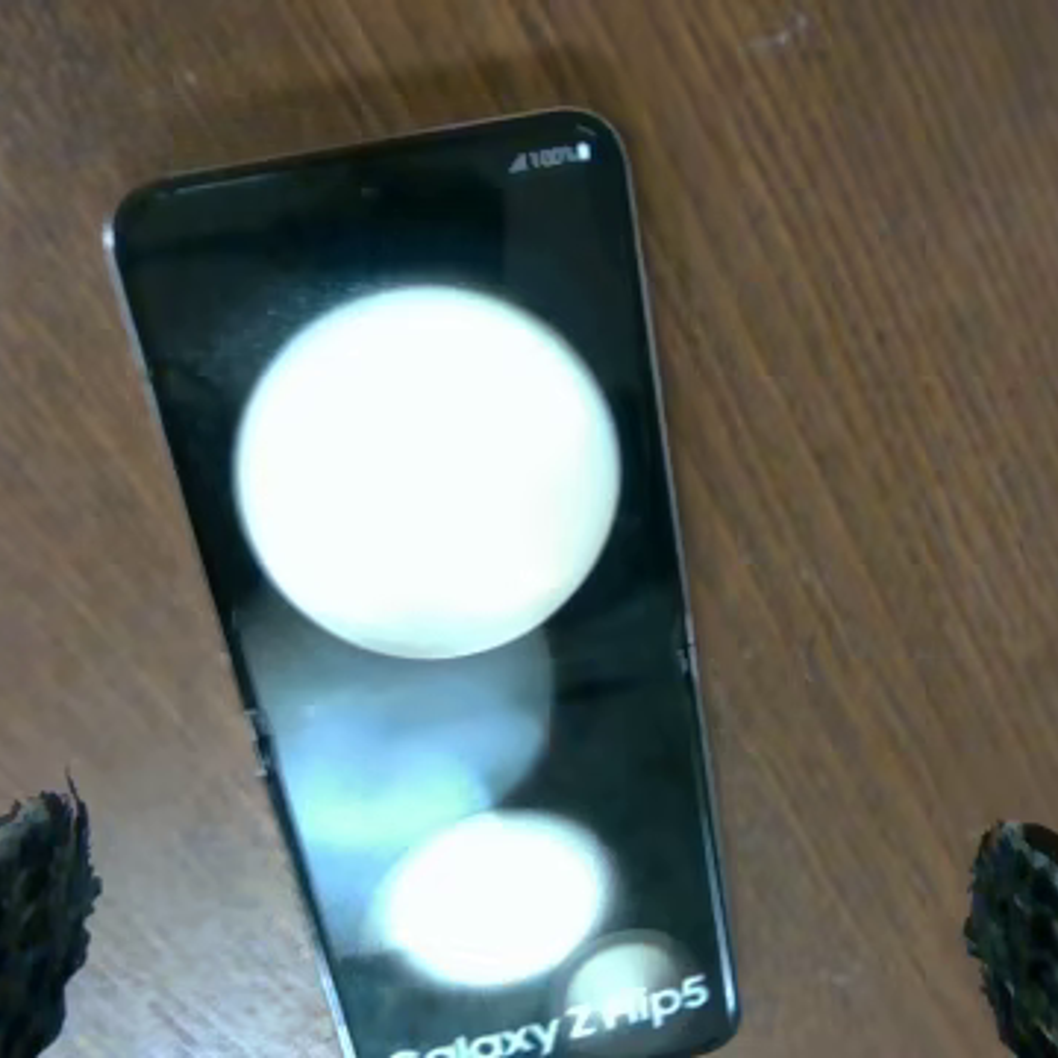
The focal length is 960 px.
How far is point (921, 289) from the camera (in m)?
0.162
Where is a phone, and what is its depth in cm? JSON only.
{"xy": [383, 295], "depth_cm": 14.3}
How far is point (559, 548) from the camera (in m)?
0.157
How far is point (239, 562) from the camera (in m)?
0.150
